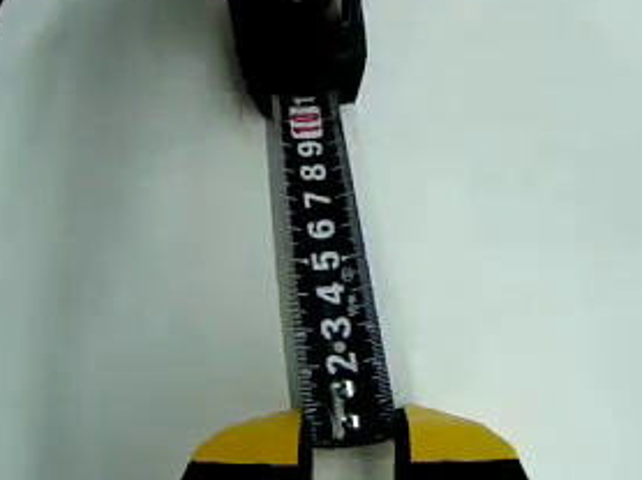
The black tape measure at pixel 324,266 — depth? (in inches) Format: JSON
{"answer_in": 5}
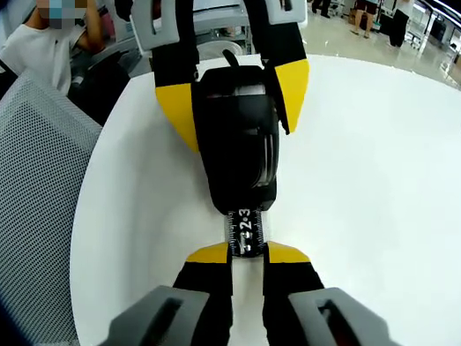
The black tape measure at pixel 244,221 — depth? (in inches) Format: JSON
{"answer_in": 5}
